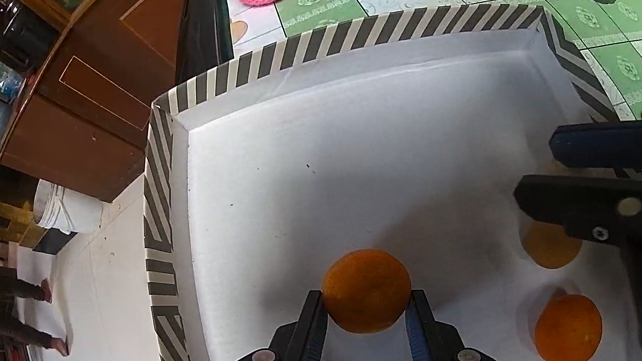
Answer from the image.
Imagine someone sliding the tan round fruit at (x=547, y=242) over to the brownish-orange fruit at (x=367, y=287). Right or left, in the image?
left

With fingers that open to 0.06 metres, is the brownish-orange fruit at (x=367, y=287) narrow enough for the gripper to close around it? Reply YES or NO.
YES

